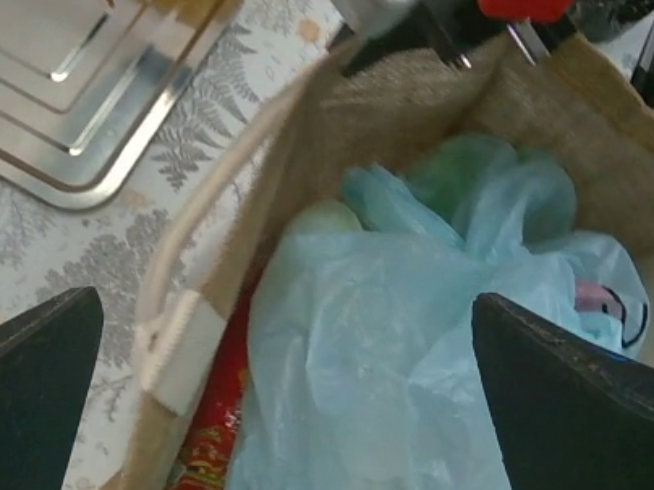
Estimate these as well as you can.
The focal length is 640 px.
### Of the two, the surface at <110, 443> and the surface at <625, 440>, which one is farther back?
the surface at <110, 443>

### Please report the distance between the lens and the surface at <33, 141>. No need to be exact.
18 inches

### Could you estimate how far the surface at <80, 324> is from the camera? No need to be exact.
5 inches

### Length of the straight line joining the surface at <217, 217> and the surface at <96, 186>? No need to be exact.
4 inches

